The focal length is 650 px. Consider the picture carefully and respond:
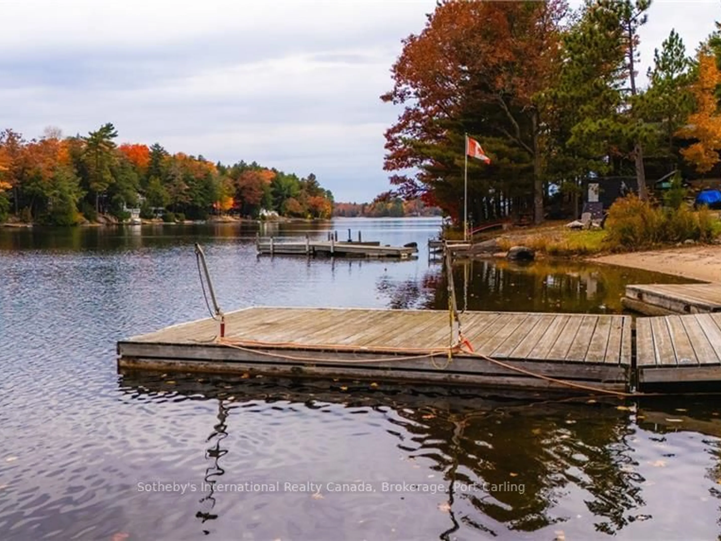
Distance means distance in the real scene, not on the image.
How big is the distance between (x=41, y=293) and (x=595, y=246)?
25480mm

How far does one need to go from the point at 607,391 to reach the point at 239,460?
5284 mm

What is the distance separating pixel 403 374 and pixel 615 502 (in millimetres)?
4462

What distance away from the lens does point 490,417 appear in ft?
28.5

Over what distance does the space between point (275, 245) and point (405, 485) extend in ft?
134

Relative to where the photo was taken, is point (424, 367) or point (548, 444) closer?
point (548, 444)

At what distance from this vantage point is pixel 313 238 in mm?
69399

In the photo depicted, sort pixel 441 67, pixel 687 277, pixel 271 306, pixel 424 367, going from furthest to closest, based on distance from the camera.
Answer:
1. pixel 441 67
2. pixel 687 277
3. pixel 271 306
4. pixel 424 367

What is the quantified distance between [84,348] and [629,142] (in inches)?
1239

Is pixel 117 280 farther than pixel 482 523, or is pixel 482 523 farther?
pixel 117 280

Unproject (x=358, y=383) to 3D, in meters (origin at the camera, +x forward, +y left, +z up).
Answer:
(10.37, 0.03, -1.81)

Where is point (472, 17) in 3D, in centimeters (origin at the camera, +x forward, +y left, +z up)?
(4151, -708, 1598)

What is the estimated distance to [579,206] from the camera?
4711 centimetres

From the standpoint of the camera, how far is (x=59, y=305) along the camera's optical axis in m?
19.6

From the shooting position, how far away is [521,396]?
31.3ft

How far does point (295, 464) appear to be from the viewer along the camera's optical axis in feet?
23.7

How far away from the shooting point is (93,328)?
51.8 ft

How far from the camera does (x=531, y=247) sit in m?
36.0

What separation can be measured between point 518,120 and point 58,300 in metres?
34.6

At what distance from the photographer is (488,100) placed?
43737mm

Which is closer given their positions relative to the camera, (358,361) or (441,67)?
(358,361)

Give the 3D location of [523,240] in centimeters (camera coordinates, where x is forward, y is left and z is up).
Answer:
(3733, -923, 167)

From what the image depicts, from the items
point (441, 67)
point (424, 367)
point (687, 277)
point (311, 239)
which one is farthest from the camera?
point (311, 239)
